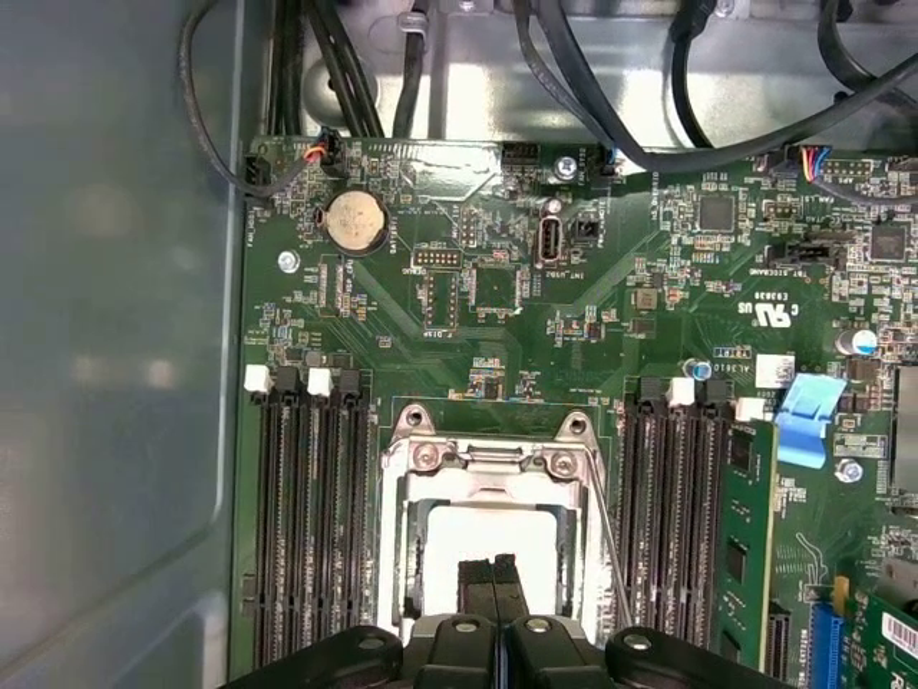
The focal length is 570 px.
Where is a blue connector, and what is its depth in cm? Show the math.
Pixel: (808, 408)
Endpoints: (793, 464), (817, 374)
Apparent size = sqrt((817 - 793)^2 + (464 - 374)^2) = 93 px
True size ≈ 3.1 cm
Distance = focal length * true size / apparent size = 570 * 3.1 / 93 = 19.0 cm
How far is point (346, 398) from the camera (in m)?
0.184
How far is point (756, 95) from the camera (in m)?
0.205
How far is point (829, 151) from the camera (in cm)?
17.4
